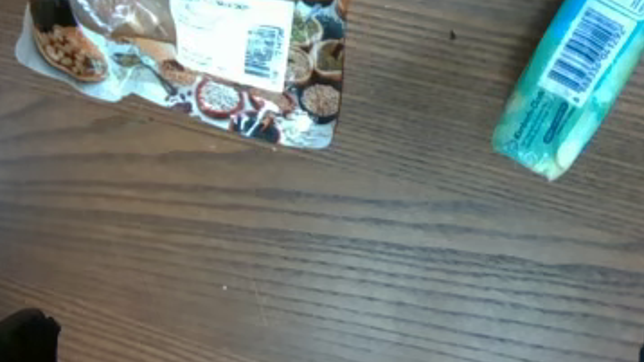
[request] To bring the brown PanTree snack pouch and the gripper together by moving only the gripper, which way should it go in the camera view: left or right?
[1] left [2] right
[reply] 1
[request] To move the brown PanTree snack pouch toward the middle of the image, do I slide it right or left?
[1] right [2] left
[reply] 1
